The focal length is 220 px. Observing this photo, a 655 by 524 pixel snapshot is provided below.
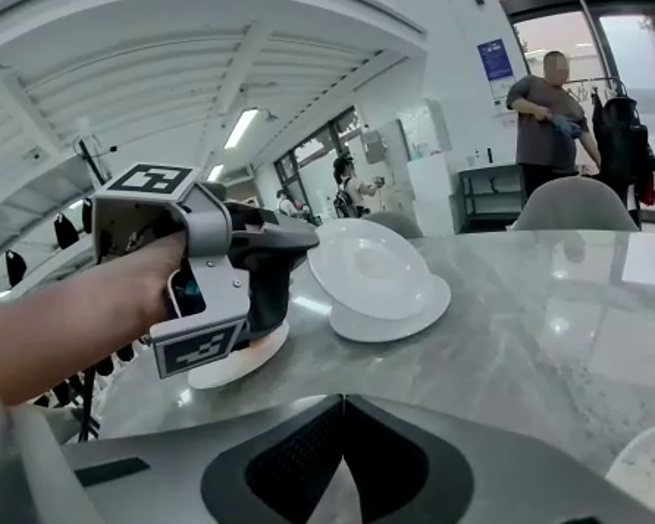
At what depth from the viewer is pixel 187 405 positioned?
213 mm

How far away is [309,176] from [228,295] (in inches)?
206.57

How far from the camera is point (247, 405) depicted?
18.9 centimetres

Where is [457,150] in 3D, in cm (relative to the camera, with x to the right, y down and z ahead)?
(159.4, -144.4, 239.3)

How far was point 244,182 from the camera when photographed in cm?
467.6

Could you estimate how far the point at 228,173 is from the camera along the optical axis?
14.869 feet

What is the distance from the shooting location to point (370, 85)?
9.398ft

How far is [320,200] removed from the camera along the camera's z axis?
4.86 m

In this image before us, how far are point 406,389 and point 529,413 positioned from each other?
9.1 centimetres

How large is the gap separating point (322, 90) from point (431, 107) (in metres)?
1.97

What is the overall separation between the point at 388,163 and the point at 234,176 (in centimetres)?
340.4

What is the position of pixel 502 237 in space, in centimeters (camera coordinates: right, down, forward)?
(31.8, -5.3, 33.6)

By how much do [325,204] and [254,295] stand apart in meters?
4.76

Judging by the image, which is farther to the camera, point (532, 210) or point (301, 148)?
point (301, 148)

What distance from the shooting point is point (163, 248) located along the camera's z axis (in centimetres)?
13.2

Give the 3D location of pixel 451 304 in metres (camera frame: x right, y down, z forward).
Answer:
(0.141, 0.047, 0.225)

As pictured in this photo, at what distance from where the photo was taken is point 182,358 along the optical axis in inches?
4.55

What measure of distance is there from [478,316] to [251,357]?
26.9 cm

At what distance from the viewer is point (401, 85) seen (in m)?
2.55

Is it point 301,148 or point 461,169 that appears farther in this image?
point 301,148

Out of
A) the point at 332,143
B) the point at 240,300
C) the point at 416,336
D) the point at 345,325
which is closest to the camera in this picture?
the point at 240,300

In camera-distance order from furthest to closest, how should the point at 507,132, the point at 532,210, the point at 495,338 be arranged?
the point at 507,132, the point at 532,210, the point at 495,338

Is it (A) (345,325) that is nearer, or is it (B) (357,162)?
(A) (345,325)
